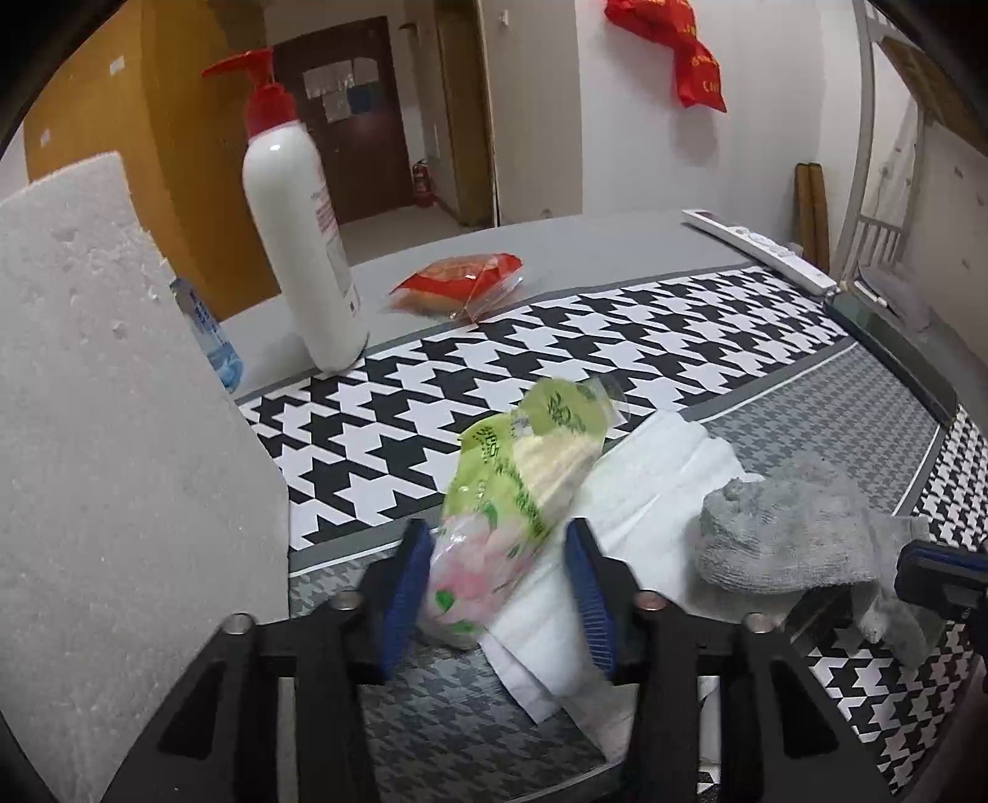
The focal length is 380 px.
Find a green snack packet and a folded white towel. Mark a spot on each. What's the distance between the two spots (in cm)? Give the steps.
Green snack packet: pixel (525, 488), depth ~ 10.7 cm
Folded white towel: pixel (648, 488), depth ~ 13.4 cm
Difference across the image ~ 4.9 cm
Depth difference = 13.4 - 10.7 = 2.7 cm
Distance = sqrt(difference across the image**2 + depth difference**2) = sqrt(4.9**2 + 2.7**2) = 5.6 cm
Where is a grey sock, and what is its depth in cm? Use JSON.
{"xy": [784, 532], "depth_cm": 9.0}
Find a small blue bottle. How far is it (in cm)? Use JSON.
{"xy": [209, 334], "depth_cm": 19.8}
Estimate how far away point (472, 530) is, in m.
0.102
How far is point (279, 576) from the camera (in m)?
0.118
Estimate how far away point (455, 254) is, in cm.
31.0
